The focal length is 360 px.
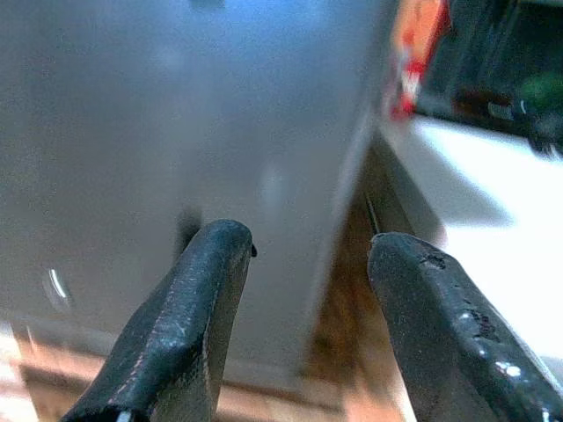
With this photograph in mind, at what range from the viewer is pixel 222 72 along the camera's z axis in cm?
19.8

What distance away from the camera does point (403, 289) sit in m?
0.080

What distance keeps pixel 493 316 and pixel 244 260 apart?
0.186 feet

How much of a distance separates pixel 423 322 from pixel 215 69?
0.572 feet

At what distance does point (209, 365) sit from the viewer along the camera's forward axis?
0.063m

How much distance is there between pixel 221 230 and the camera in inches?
3.42

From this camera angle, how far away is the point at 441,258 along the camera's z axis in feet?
0.251

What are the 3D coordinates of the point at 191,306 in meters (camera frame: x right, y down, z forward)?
(-0.016, 0.017, 0.062)

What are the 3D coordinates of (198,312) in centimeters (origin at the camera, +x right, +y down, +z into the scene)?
(-1.4, 1.8, 6.1)

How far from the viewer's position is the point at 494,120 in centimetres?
86.4

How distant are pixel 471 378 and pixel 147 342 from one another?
0.170ft

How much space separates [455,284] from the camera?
0.221 feet

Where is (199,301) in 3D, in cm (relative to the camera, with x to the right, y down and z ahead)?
(-1.5, 1.7, 6.3)

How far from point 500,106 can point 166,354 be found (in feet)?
3.553

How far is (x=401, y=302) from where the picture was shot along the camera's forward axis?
3.21 inches

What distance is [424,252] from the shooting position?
7.8cm

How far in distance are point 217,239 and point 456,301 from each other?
0.165ft
